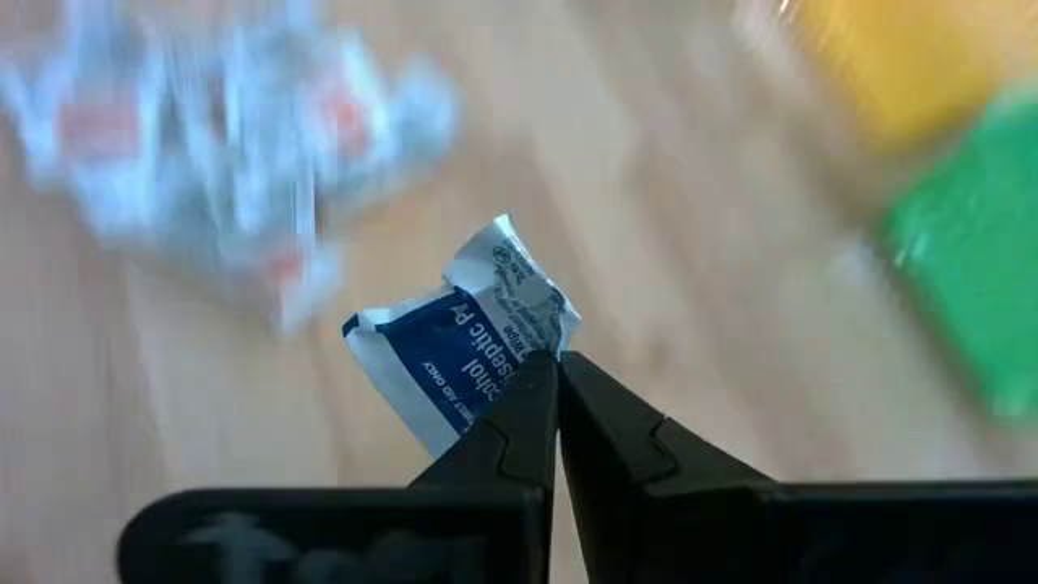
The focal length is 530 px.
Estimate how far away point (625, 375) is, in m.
0.170
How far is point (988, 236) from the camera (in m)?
0.173
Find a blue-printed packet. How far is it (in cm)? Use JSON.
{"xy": [441, 347], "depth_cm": 10.2}
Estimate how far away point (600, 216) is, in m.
0.187
